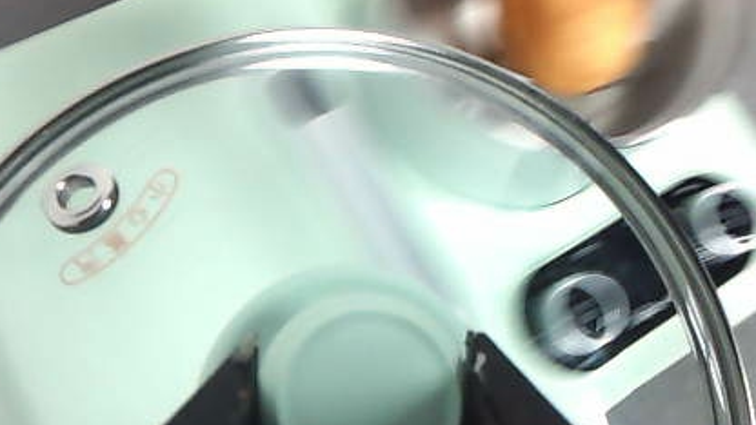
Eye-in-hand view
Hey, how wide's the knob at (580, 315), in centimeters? 4.2 centimeters.
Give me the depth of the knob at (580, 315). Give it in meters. 0.356 meters.
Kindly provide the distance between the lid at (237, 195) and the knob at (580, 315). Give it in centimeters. 15.6 centimeters.
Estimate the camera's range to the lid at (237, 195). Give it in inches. 13.2 inches.
